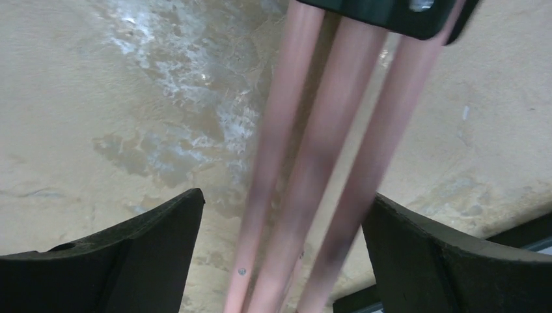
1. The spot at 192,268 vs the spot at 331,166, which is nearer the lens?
That's the spot at 331,166.
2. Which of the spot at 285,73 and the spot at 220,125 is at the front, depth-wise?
Pretty sure it's the spot at 285,73.
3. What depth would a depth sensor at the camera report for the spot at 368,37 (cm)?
9.8 centimeters or so.
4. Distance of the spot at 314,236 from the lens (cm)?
Looks like 22.7 centimeters.
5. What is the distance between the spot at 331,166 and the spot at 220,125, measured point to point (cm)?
That's roughly 7.6 centimeters.
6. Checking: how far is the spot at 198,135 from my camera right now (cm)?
Depth: 17.4 centimeters.
